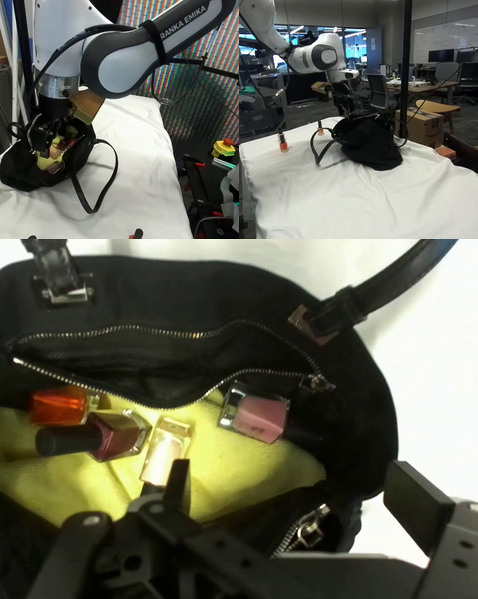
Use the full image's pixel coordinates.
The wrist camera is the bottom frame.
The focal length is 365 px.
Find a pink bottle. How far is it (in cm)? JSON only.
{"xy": [261, 416], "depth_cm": 24.6}
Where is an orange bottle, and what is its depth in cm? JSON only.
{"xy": [58, 407], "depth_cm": 24.8}
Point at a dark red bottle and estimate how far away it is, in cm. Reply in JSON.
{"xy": [119, 435], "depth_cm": 24.3}
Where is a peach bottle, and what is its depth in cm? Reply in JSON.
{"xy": [164, 454], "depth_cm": 25.5}
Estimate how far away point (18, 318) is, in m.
0.177
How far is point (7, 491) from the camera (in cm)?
24.8
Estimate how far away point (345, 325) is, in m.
0.181
